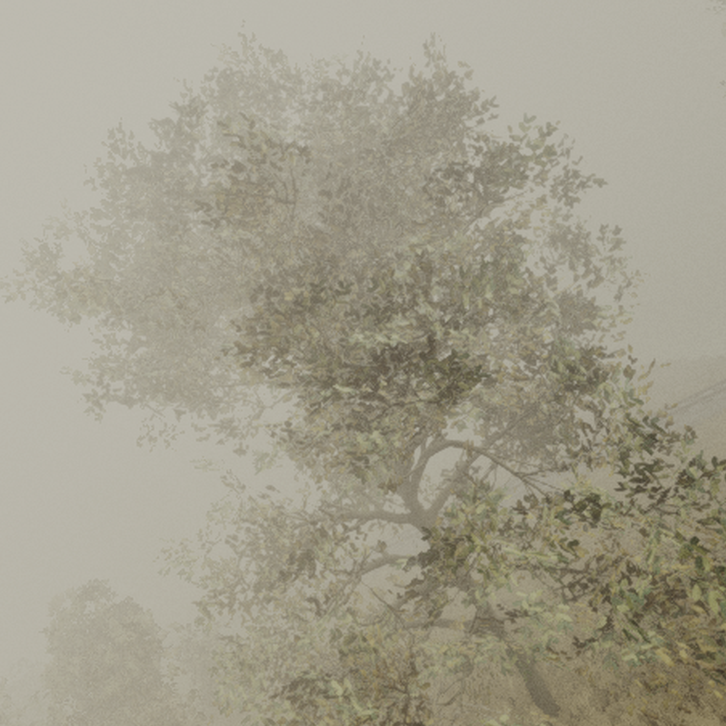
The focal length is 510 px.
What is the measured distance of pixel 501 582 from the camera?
653 cm

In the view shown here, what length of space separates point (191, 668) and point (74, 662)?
23.3 feet

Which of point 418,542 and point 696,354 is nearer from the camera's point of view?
point 418,542

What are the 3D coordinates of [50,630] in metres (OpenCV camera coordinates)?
(-9.79, 8.26, 15.48)

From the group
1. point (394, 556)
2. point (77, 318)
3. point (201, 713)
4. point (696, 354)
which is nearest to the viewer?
point (77, 318)

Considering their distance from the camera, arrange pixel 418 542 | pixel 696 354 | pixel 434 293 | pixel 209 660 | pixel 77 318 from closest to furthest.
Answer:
pixel 77 318
pixel 434 293
pixel 209 660
pixel 418 542
pixel 696 354

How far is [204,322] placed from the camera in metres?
11.1

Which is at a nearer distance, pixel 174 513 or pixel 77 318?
pixel 77 318

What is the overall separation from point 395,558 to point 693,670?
5.82 meters

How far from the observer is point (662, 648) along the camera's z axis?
882 centimetres

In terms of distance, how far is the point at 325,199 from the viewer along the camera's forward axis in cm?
1135

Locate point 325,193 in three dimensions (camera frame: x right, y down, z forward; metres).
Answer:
(-0.68, -2.88, 8.48)

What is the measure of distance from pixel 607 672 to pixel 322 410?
10.4m

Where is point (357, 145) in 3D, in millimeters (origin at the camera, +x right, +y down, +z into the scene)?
(-200, -5218, 12009)

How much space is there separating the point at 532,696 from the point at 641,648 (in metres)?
4.92

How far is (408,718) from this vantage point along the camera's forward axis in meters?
9.91

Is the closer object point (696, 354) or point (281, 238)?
point (281, 238)

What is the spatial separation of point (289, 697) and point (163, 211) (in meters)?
9.70

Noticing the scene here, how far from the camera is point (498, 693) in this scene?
14.1 m

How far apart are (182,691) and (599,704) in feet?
80.0
